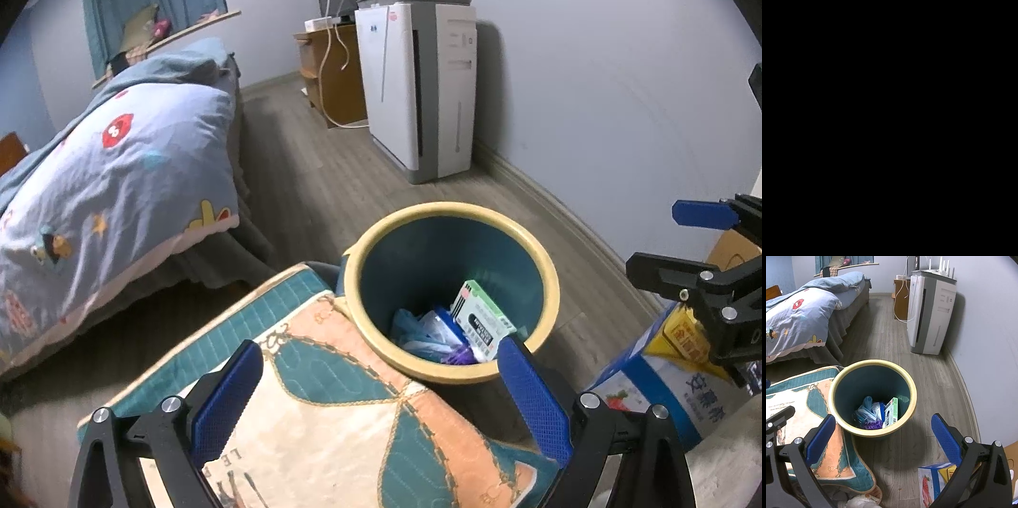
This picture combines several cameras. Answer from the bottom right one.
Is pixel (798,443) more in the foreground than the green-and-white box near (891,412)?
yes
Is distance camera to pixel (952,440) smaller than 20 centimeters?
yes
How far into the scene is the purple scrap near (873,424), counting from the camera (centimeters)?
The purple scrap near (873,424) sits about 45.2 centimeters away.
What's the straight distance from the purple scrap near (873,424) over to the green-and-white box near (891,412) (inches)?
That's roughly 3.9 inches.
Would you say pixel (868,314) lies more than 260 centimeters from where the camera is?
no
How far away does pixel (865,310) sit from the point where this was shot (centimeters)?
It's 149.2 centimeters away.
